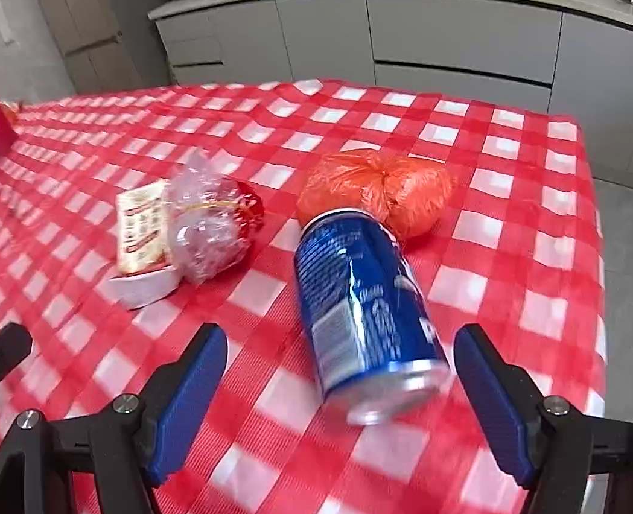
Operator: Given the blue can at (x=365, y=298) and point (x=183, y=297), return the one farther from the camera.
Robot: It's point (x=183, y=297).
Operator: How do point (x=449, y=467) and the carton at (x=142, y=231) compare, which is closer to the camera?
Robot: Point (x=449, y=467) is the nearer one.
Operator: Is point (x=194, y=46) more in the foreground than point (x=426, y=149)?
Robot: no
